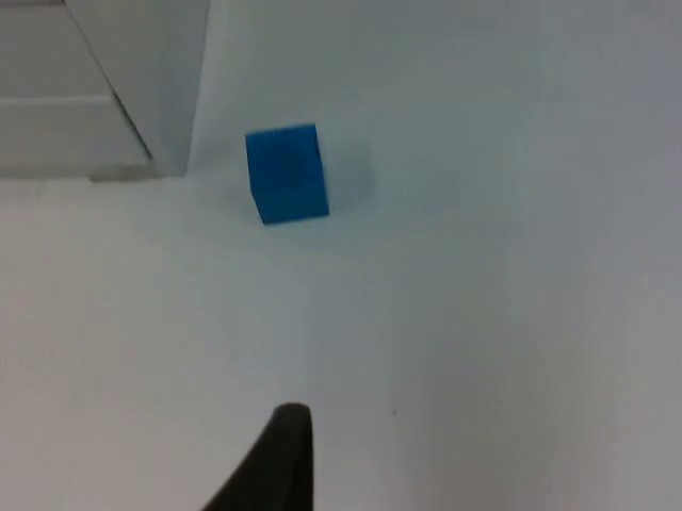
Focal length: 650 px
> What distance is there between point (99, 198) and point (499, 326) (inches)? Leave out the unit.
12
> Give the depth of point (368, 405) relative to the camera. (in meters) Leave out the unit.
0.41
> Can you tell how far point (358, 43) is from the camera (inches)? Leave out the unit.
21
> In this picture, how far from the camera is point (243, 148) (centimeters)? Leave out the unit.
50
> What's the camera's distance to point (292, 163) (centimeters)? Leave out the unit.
43
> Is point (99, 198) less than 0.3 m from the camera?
No.
